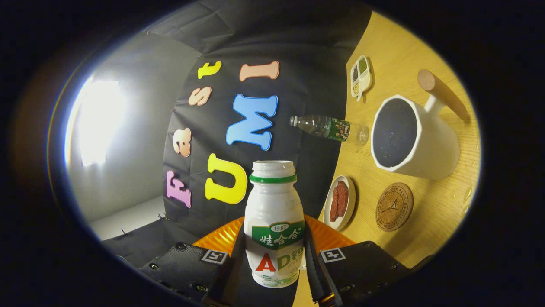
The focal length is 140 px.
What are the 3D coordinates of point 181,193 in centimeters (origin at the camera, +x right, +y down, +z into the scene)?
(-70.6, 34.0, 89.2)

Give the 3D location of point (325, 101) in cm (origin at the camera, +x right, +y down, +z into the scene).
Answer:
(28.5, -32.5, 69.0)

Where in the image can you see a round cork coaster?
(394, 207)

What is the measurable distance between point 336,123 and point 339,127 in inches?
0.53

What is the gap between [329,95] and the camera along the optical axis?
2.245ft

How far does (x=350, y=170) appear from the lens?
1.214ft

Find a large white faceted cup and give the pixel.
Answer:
(413, 137)

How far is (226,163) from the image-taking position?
804 millimetres

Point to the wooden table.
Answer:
(432,215)

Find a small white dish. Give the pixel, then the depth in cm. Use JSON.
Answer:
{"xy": [340, 202], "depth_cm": 30.7}

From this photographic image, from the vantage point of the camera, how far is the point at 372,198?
20.1 centimetres

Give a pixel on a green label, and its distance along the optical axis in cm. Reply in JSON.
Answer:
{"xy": [328, 127], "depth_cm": 29.6}

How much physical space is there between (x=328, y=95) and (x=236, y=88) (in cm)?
57.6

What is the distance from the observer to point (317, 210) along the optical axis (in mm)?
653

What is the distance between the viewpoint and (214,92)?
0.86 m

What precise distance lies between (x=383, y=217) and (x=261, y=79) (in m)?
0.94

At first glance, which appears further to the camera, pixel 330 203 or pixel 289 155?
pixel 289 155

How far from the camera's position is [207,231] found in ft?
2.65

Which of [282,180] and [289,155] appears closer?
[282,180]

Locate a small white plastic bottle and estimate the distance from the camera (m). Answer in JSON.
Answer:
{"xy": [274, 224], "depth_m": 0.088}

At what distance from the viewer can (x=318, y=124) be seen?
30.6 centimetres

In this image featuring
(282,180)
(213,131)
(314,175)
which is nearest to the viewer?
(282,180)

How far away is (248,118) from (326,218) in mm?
690
